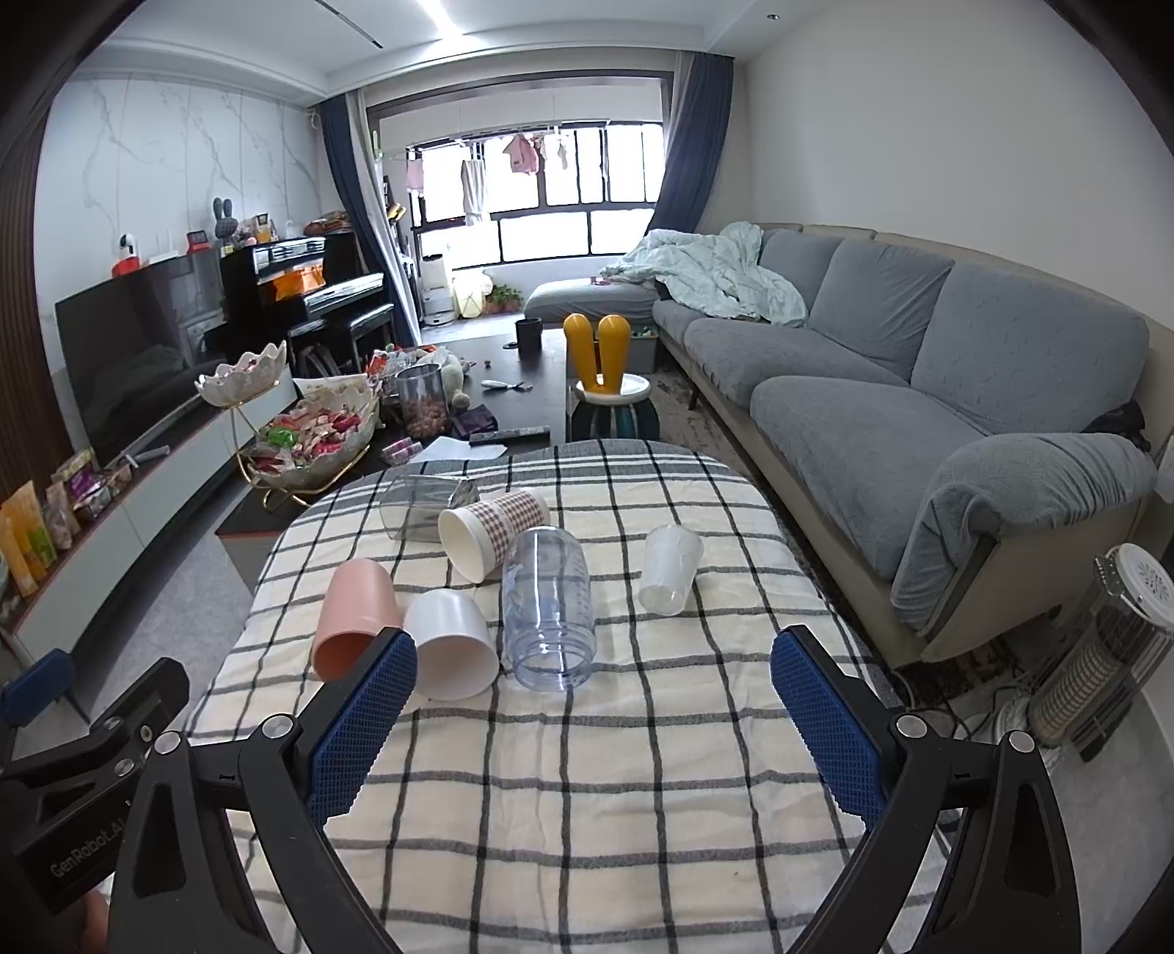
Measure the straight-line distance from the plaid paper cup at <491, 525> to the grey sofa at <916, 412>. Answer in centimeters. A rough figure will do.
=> 107 cm
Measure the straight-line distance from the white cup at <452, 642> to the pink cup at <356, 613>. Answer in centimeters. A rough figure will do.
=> 8 cm
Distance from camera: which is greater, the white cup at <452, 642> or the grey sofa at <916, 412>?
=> The grey sofa
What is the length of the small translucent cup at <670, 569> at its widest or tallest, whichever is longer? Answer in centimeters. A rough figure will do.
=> 8 cm
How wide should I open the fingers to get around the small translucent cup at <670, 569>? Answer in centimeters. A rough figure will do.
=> 4 cm
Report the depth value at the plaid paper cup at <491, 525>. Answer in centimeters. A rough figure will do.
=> 39 cm
